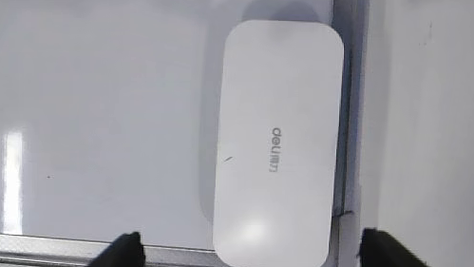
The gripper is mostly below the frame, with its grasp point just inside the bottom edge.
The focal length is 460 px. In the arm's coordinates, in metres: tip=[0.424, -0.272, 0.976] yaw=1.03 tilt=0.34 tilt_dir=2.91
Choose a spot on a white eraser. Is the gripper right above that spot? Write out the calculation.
White eraser: pixel (277, 146)
Spot straight below the gripper: (269, 186)
Error right in the picture ≈ 0.005 m
Error up in the picture ≈ 0.021 m
Picture right, in the arm's axes = (cos(yaw), sin(yaw)) = (cos(1.03), sin(1.03)) = (0.515, 0.857)
Picture up, in the arm's axes = (-sin(yaw), cos(yaw)) = (-0.857, 0.515)
Move = error right × picture right + error up × picture up = 0.005 × (0.515, 0.857) + 0.021 × (-0.857, 0.515) = (-0.015, 0.015) m
Target = tip + move = (0.424, -0.272) + (-0.015, 0.015) = (0.409, -0.257) m
Length of the move = √((-0.015)² + 0.015²) = 0.021 m
Lined up (within 0.02 m)? 0.021 ≥ 0.02, so no
